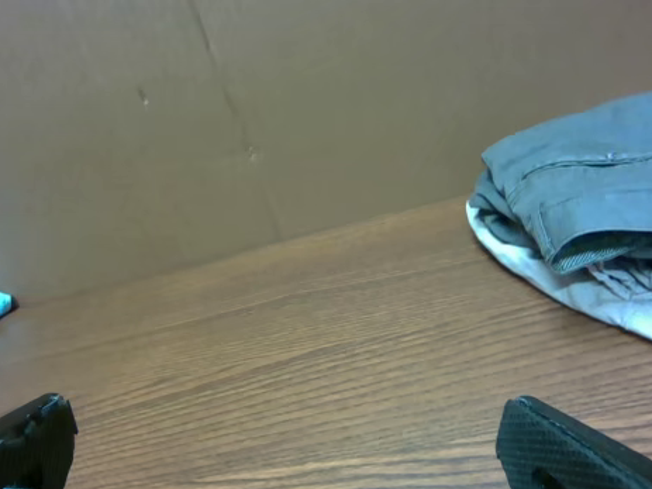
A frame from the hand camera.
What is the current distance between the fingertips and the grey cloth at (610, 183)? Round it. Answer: 33 cm.
